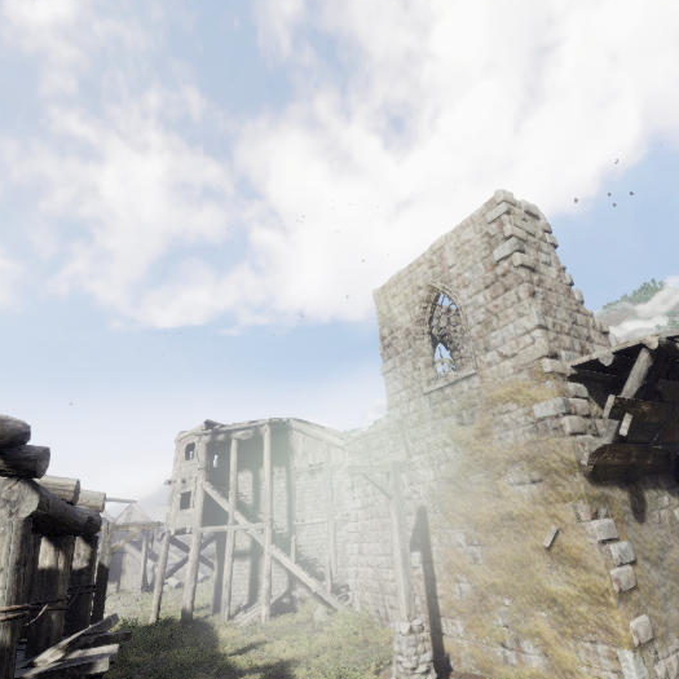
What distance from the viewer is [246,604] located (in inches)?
890

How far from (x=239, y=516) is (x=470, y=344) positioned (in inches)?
689

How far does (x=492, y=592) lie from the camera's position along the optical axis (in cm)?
931

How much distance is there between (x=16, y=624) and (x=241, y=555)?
21.4 meters

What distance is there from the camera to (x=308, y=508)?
23468 mm

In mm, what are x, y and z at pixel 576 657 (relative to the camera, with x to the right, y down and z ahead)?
(4551, 6107, 7512)

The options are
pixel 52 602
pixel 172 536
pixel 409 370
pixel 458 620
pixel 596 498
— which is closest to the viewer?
pixel 52 602

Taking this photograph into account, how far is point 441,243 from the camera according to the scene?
1265 cm

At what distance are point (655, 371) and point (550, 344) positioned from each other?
6.98 ft

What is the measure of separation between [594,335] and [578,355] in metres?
1.36

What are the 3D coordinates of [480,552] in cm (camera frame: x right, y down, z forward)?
(345, 519, 973)

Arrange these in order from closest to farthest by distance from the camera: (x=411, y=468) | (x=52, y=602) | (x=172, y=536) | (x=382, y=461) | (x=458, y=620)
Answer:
(x=52, y=602), (x=458, y=620), (x=411, y=468), (x=382, y=461), (x=172, y=536)

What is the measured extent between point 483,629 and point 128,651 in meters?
14.3

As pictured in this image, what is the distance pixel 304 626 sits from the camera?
1807cm

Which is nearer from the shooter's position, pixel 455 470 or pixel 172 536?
pixel 455 470

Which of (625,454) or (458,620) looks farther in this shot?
(458,620)

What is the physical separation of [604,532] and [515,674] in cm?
373

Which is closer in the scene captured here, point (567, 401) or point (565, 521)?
point (565, 521)

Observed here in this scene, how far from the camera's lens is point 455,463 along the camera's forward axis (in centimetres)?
1082

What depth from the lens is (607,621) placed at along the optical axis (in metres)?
7.15

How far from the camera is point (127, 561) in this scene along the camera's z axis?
33620 millimetres

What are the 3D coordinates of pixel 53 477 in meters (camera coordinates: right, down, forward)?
(-5.03, 2.46, 7.68)

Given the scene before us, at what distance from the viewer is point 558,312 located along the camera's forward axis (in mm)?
10094
